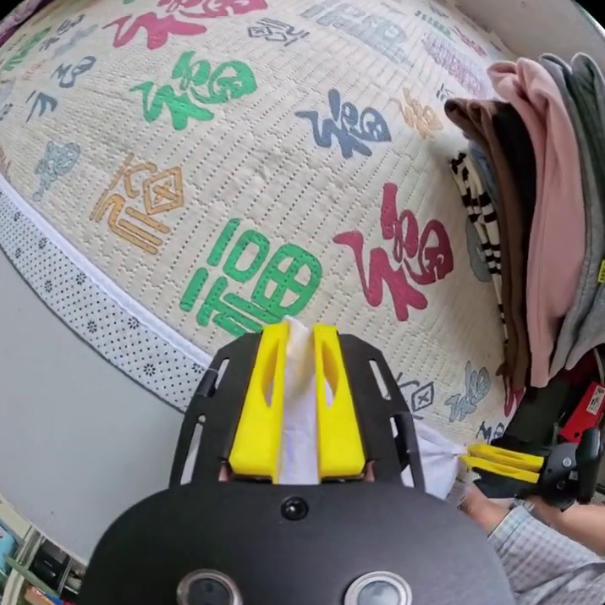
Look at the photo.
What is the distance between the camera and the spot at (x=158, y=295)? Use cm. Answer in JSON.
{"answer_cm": 17.2}

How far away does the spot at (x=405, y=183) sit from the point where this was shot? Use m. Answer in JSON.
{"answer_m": 0.214}

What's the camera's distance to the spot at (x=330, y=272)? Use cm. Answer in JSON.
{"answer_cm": 20.2}

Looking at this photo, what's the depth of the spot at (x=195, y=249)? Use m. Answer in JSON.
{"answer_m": 0.177}

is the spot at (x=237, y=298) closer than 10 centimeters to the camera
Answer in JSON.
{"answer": false}

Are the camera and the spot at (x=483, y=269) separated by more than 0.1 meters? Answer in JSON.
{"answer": true}

